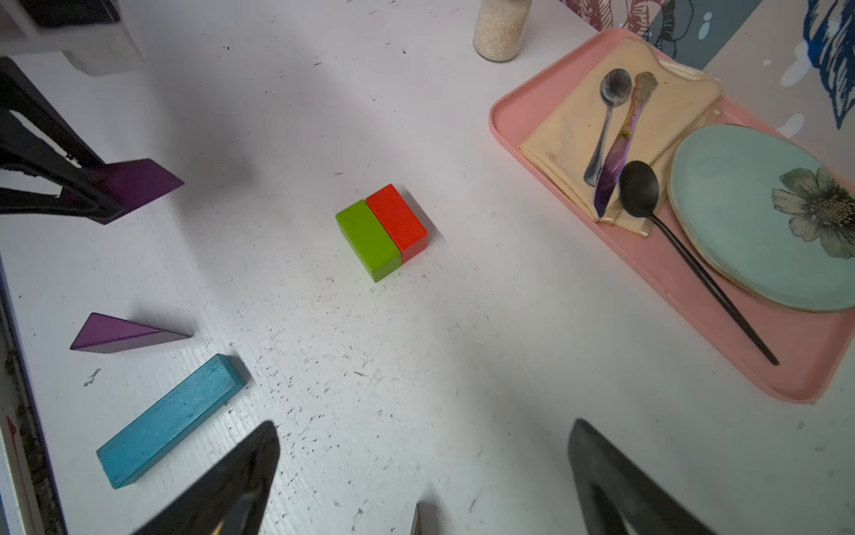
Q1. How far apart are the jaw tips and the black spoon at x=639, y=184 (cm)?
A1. The fingertips are 33 cm from the black spoon at x=639, y=184.

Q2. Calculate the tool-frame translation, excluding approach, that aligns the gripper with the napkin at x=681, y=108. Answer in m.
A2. To line the gripper up with the napkin at x=681, y=108 in its own frame, it should move 0.29 m to the right and 0.08 m up.

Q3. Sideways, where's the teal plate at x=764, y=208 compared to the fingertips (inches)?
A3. 14 in to the right, roughly.

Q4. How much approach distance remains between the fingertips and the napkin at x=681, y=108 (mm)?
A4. 327 mm from the fingertips.

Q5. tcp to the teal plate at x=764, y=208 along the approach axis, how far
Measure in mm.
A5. Estimated 246 mm.

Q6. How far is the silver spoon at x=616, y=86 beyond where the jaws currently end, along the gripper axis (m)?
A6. Estimated 0.35 m.

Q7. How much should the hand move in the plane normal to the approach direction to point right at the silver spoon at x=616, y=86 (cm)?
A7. To line the gripper up with the silver spoon at x=616, y=86 in its own frame, it should move 22 cm to the right and 11 cm up.

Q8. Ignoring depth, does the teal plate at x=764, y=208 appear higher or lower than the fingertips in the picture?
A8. In the picture, the teal plate at x=764, y=208 appears higher than the fingertips.

